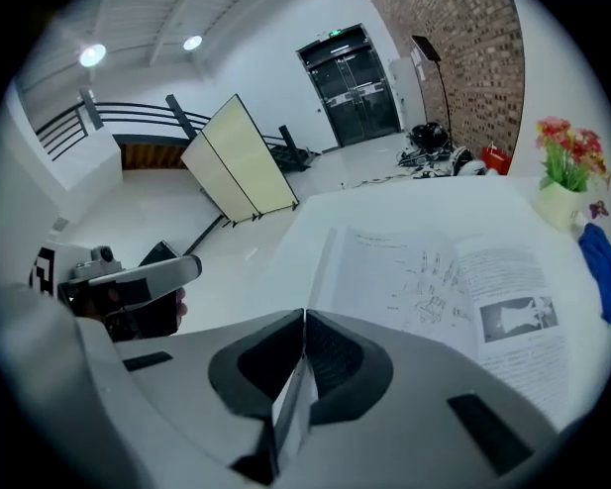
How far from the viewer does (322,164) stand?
138.20 inches

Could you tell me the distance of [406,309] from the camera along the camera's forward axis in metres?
0.16

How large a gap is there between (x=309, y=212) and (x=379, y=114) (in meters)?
4.84

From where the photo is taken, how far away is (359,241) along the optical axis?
273mm

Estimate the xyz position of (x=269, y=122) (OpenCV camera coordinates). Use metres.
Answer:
(-1.179, -3.991, 3.941)

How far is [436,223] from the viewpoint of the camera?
0.709ft

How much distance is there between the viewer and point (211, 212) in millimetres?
3805

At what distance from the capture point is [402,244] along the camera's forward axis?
0.735 ft

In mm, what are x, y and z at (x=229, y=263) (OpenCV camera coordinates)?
(-1149, 298, 2102)

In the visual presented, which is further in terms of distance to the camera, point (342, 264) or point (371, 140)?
point (371, 140)

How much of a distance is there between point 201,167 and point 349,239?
3.07 metres

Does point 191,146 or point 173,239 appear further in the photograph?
point 173,239

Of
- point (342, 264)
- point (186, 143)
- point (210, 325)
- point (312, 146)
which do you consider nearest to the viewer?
point (342, 264)

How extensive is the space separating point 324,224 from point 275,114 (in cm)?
537.4

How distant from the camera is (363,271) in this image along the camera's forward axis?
226mm

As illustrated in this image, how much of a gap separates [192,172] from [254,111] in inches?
130.90

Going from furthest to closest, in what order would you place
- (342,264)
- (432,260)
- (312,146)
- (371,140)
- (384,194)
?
1. (312,146)
2. (371,140)
3. (384,194)
4. (342,264)
5. (432,260)

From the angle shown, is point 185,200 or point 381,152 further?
point 185,200

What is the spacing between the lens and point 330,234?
1.067 feet

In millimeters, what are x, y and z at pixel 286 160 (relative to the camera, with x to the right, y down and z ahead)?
(-536, -2364, 3837)

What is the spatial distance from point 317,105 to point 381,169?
10.627 feet

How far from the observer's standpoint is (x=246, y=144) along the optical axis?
5.747ft

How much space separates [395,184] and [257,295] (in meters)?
0.43
